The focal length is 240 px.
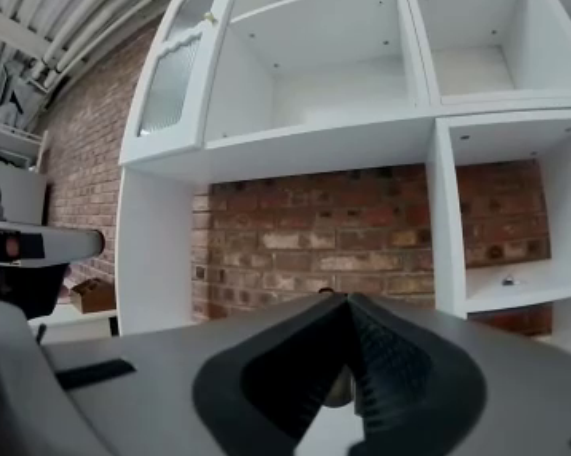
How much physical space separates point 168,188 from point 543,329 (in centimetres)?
105.3

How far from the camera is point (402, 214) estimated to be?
1.771 feet

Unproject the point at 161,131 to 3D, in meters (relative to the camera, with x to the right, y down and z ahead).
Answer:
(-0.268, -0.189, 0.474)

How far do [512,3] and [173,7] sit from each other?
94.1 cm

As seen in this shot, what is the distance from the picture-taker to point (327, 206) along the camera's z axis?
634mm

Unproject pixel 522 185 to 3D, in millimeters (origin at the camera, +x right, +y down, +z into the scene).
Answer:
(557, -75, 394)

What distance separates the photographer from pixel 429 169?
0.377 meters

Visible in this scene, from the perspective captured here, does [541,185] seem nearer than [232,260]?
Yes

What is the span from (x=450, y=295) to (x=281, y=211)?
0.505 metres

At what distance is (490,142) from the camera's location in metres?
0.275

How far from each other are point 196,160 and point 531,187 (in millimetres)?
786

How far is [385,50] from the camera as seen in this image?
0.465m

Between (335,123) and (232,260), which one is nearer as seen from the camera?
(335,123)

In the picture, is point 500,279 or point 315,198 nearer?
point 500,279

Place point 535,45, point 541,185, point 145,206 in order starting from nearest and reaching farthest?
point 535,45
point 541,185
point 145,206

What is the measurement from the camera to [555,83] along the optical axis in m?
0.199

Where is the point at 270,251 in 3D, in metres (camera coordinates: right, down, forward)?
(-0.044, 0.067, 0.716)

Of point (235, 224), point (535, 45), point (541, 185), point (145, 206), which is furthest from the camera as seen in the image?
point (235, 224)

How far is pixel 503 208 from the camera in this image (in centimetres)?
42.1

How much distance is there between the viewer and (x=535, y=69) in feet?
0.795

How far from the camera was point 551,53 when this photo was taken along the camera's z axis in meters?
0.182

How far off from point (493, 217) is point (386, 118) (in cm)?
40.5

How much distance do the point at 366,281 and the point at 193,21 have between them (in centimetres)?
80.4
